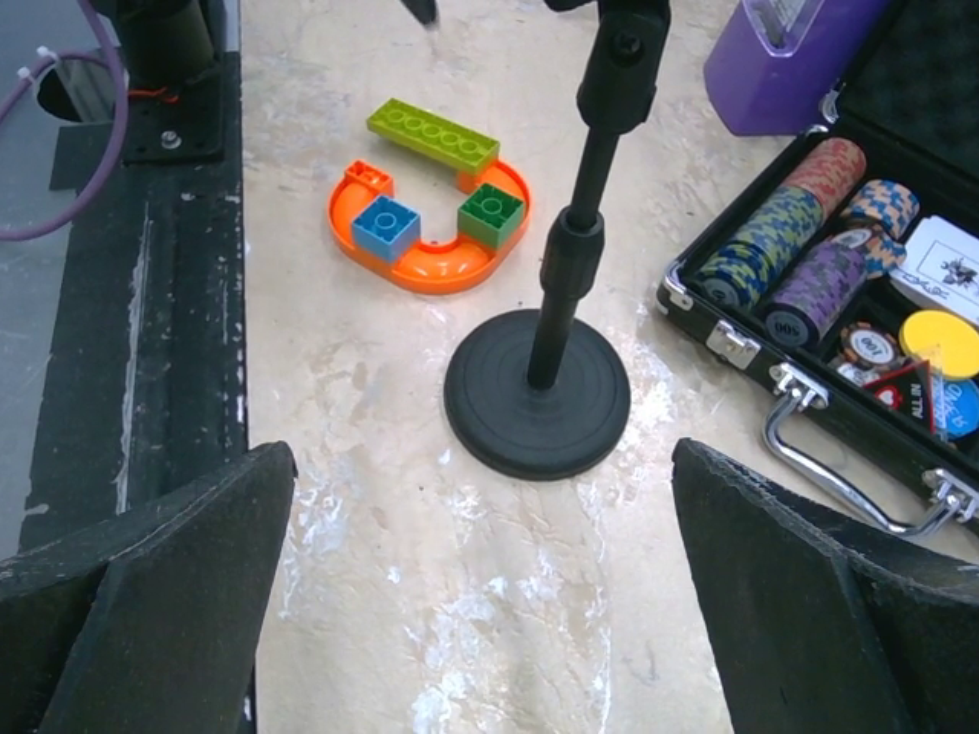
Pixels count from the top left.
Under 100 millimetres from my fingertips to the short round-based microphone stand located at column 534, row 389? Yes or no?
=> no
